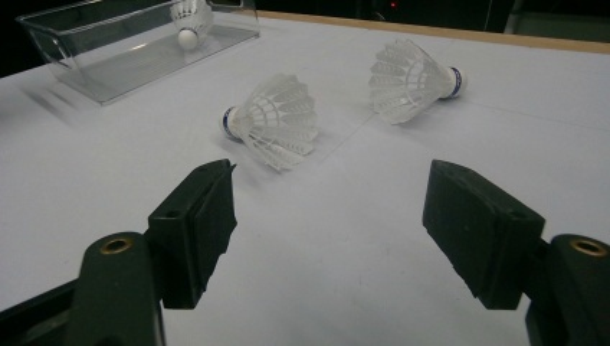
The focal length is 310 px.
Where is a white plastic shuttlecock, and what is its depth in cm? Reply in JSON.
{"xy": [412, 81], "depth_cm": 24.9}
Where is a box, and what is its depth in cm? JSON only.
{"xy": [108, 42], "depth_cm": 31.4}
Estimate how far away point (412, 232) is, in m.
0.17
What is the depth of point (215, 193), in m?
0.08
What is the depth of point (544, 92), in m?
0.26
